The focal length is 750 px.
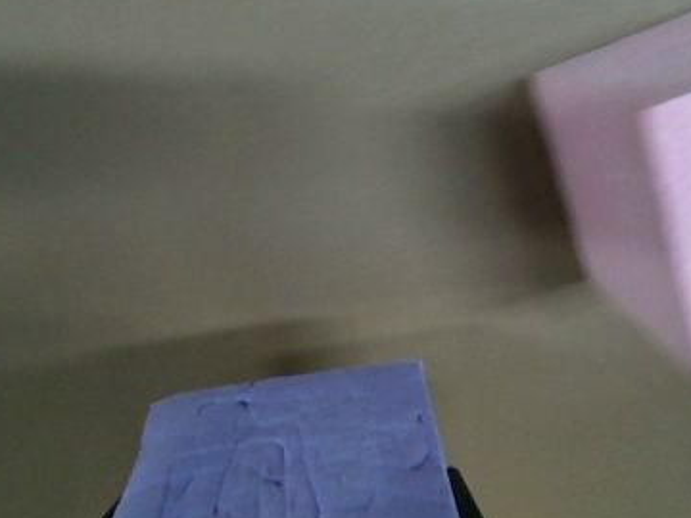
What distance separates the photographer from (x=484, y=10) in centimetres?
17.1

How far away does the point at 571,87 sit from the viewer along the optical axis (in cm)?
16.4

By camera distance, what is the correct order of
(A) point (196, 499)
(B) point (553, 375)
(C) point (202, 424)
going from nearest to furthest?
(A) point (196, 499), (C) point (202, 424), (B) point (553, 375)

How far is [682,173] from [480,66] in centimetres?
6.7

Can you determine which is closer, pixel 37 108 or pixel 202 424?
pixel 202 424

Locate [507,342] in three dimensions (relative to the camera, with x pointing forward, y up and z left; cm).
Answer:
(20.2, -2.2, -4.4)

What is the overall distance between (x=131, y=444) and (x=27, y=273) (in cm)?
5.5

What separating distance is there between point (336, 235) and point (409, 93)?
1.56 inches

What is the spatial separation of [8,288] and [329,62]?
3.86 inches

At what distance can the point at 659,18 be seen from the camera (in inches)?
6.88

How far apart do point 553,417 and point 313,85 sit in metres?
0.115

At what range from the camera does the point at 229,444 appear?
140 millimetres

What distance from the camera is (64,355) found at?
19.4 cm

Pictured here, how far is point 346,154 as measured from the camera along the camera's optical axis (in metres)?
0.181

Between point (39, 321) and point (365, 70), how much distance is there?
104 mm

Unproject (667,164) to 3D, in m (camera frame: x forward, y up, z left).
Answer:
(0.122, 0.016, -0.053)

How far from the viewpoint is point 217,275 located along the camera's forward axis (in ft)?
0.623

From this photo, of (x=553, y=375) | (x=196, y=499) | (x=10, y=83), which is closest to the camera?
(x=196, y=499)

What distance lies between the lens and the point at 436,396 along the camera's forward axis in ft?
0.678

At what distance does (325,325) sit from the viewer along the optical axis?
0.197m

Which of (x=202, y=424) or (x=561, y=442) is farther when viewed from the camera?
(x=561, y=442)

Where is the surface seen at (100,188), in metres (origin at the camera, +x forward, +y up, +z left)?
(0.180, 0.017, 0.059)
